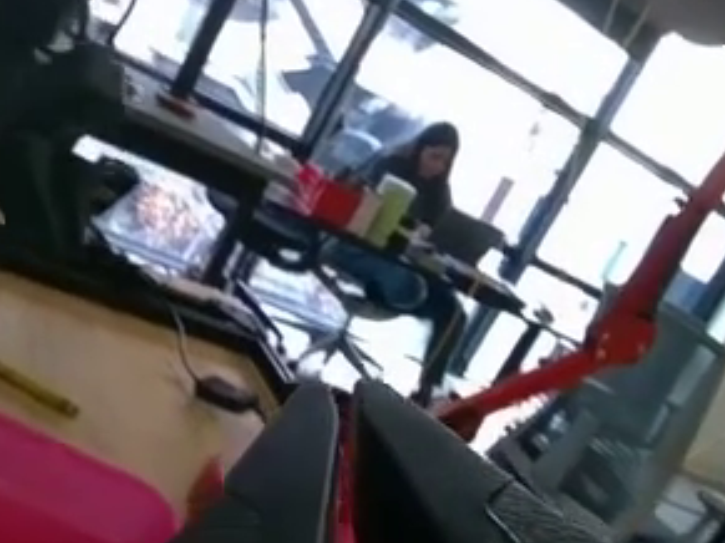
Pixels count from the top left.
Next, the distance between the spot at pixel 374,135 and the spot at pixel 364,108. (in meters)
0.128 m
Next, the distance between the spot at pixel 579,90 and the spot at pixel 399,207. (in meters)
1.555 m
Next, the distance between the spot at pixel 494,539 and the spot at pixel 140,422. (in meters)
0.551 m
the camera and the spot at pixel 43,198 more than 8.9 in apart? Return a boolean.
True
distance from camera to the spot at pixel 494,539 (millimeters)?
65 mm
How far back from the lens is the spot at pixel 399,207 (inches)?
108.2 in
